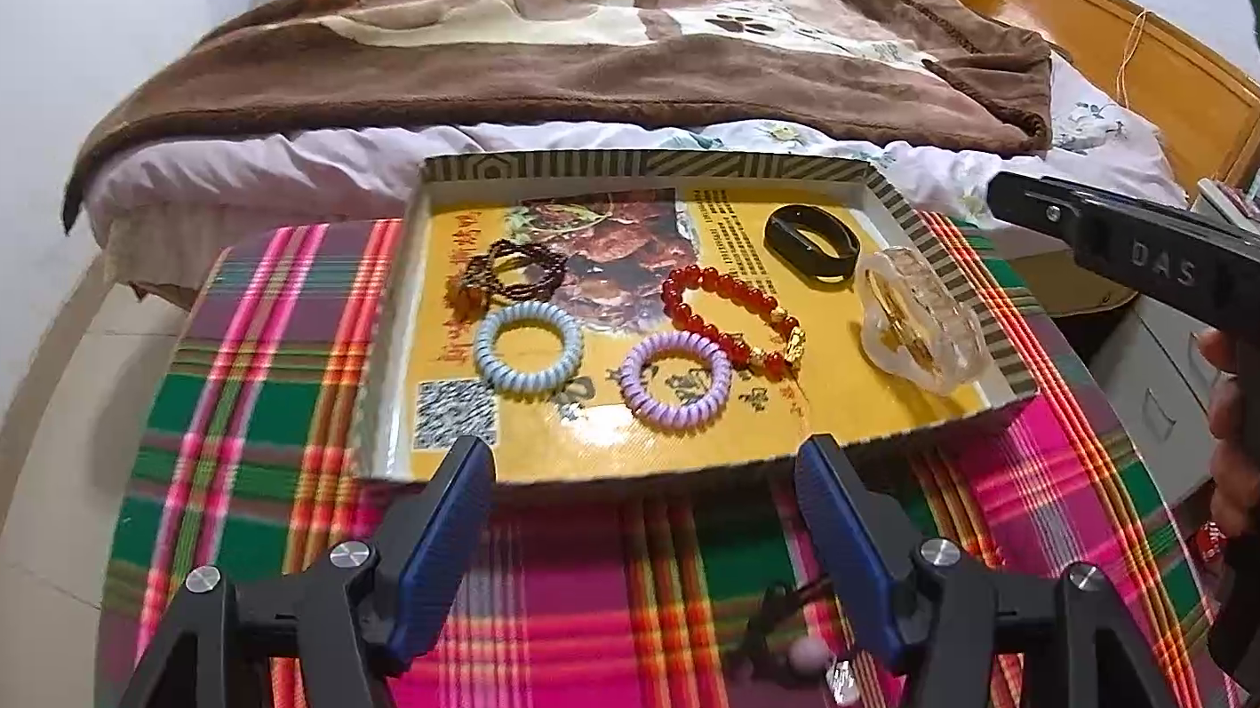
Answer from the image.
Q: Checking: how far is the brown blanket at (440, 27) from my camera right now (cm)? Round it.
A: 72
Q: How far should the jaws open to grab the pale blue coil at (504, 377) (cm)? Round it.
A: 5
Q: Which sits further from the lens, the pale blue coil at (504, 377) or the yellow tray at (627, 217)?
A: yellow tray
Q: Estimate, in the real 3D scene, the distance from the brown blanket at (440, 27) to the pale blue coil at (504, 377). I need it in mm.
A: 697
